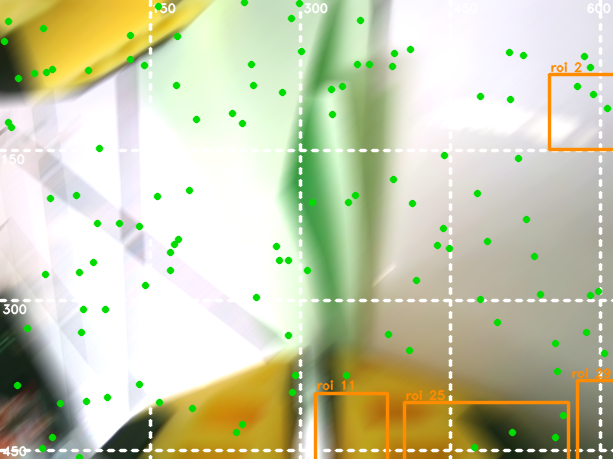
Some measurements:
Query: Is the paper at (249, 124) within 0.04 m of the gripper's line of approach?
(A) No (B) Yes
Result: (A)
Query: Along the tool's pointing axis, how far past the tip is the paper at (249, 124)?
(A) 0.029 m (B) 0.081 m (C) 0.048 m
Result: (A)
